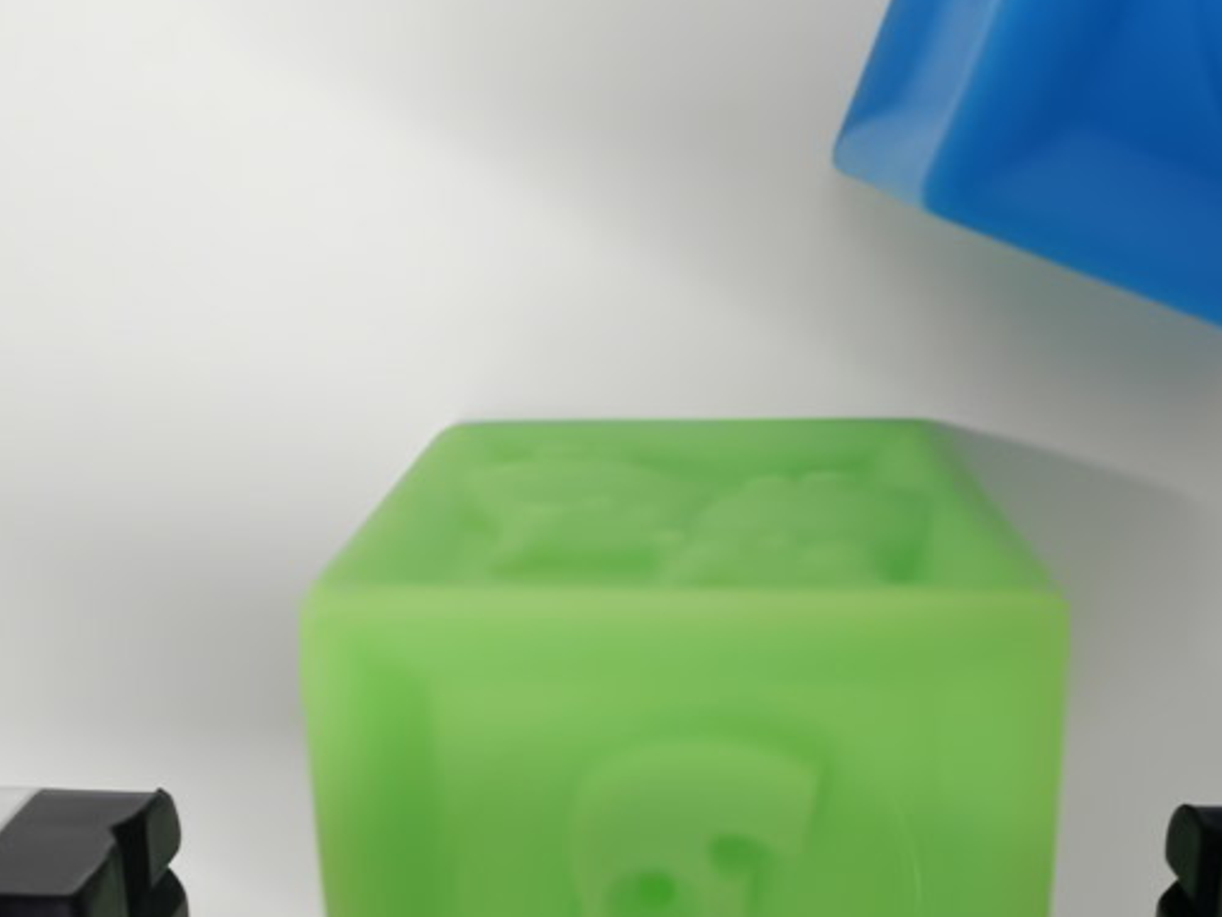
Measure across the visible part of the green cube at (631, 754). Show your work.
True span: about 5.3 cm
Opposite edges: (314, 754), (1057, 754)
Apparent span = 1057 - 314 = 743 px
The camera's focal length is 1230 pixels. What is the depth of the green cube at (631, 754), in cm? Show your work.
Depth = focal length * true span / apparent span = 1230 * 5.3 / 743 = 8.8 cm
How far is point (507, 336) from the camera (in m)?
0.132
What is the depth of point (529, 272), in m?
0.130
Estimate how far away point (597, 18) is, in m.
0.123
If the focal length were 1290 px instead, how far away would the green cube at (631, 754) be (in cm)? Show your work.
Depth = focal length * true span / apparent span = 1290 * 5.3 / 743 = 9.2 cm
